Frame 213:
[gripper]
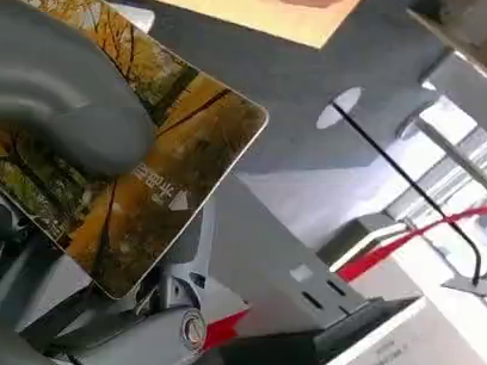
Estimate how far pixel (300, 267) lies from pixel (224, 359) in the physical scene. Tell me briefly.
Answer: Estimated: 24.7 centimetres.
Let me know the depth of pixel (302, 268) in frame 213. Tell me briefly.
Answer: That's 110.1 centimetres.
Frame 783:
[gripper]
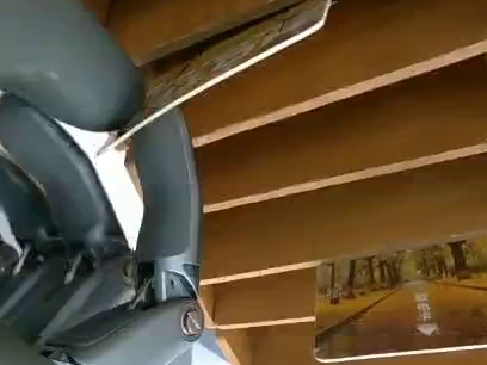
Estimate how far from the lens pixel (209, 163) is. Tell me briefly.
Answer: I'd estimate 16.8 centimetres.
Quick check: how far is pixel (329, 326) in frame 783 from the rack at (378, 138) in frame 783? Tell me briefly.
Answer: Just about 5.3 centimetres.
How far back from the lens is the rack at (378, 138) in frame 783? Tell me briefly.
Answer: Somewhere near 15.2 centimetres.
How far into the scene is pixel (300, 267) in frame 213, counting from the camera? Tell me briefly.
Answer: It's roughly 109.9 centimetres from the lens.
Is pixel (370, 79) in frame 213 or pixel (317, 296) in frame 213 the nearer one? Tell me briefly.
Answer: It looks like pixel (317, 296) in frame 213 is nearer.
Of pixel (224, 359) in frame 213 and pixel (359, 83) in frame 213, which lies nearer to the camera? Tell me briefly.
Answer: Pixel (224, 359) in frame 213 is closer to the camera.
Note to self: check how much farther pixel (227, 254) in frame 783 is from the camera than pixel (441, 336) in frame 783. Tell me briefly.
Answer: by 4.5 centimetres
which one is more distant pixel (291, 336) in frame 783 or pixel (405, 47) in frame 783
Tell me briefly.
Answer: Pixel (291, 336) in frame 783.
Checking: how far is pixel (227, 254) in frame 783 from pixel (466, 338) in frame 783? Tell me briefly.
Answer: 7.5 centimetres or so.
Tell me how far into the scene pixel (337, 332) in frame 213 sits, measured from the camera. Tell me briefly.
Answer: It's about 94.6 centimetres away.
